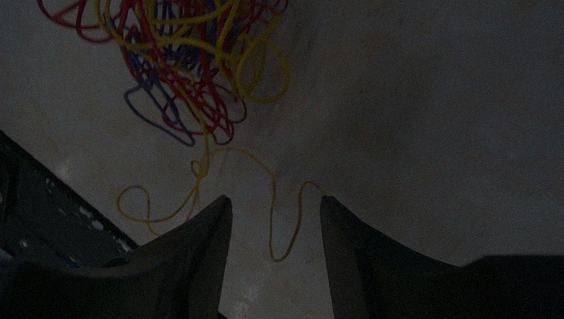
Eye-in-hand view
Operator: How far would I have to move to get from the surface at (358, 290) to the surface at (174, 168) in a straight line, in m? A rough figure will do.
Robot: 0.17
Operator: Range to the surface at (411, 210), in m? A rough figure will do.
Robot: 0.16
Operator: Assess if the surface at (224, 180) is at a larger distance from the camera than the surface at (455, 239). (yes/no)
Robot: yes
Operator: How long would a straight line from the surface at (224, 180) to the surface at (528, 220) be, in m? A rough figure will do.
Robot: 0.16
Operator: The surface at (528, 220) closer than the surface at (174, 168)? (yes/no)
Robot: yes
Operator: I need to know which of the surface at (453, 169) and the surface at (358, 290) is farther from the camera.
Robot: surface at (453, 169)
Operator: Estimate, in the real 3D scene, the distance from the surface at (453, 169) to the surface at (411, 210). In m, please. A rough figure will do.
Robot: 0.03
